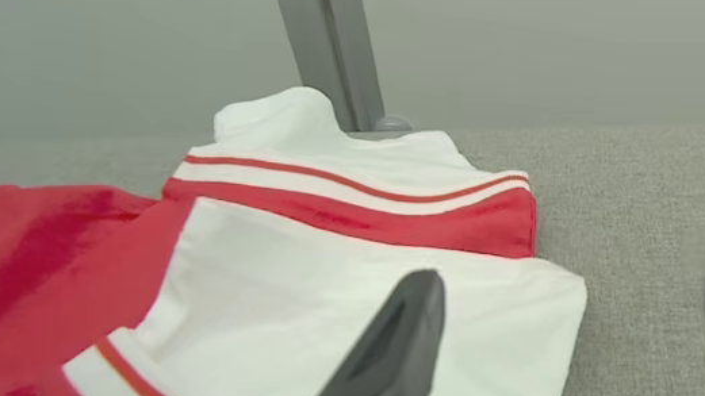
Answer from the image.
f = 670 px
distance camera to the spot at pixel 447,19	63.1 centimeters
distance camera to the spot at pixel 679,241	24.4 centimeters
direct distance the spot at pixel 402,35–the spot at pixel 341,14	5.8 centimeters
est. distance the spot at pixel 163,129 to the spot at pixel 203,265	57.6 centimeters
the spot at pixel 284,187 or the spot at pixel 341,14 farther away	the spot at pixel 341,14
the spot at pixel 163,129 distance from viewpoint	76.8 centimeters
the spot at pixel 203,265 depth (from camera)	21.8 centimeters
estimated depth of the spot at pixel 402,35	65.3 centimeters
